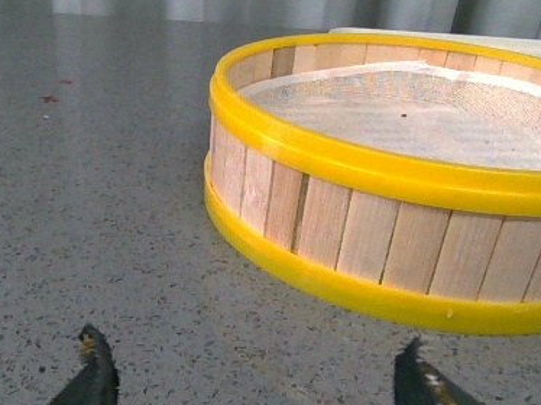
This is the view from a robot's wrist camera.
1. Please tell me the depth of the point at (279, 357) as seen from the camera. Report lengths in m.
0.205 meters.
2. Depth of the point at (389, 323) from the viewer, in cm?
About 23.2 centimeters from the camera.
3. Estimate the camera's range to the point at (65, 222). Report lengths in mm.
I'd say 274 millimeters.
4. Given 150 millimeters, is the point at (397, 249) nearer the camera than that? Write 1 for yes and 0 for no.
0
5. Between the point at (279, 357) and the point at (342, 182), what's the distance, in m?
It's about 0.067 meters.
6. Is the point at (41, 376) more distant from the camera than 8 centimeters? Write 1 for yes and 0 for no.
1
